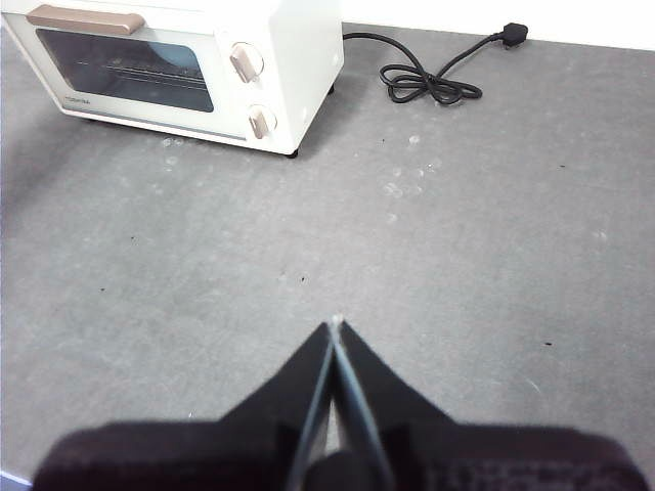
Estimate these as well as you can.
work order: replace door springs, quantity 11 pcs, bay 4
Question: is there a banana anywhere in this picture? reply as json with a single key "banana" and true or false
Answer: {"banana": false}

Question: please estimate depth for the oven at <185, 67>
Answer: 51.9 cm

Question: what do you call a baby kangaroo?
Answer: a joey

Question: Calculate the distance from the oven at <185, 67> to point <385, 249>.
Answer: 30.2 cm

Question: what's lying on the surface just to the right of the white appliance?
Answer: a coiled black power cord with a plug on the end is lying next to it.

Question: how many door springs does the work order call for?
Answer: 11 pcs

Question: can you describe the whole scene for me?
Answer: a white toaster oven with a pinkish-tan handle and two knobs sits at the top left of a worn grey surface, with its black cord bundled up beside it. the dark gripper of the robot or hand-held tool pokes in from the bottom, and the rest of the surface is mostly empty apart from some small marks and specks.

